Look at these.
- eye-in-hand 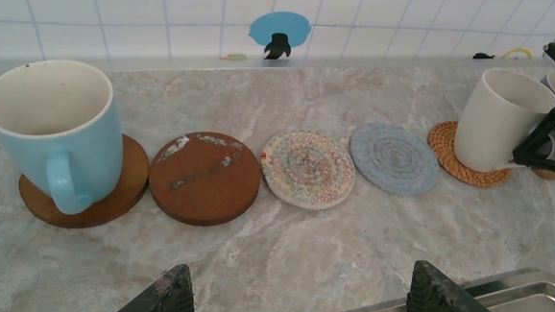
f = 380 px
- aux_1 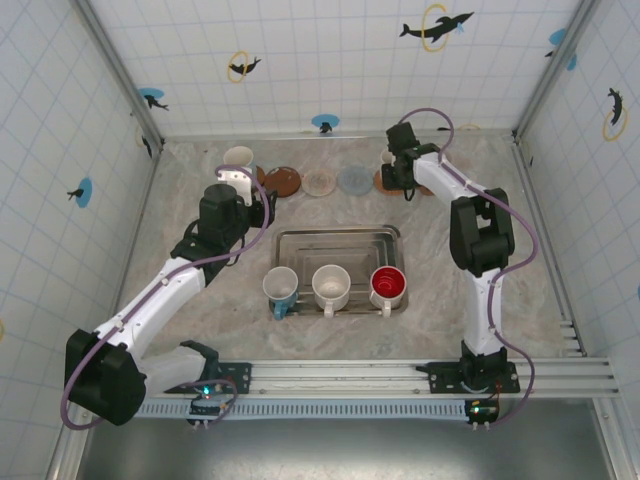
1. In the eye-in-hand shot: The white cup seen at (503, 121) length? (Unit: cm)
12.1
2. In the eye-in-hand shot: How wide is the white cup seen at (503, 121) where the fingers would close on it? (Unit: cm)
6.8
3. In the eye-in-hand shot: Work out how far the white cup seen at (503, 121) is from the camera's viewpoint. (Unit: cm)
38.0
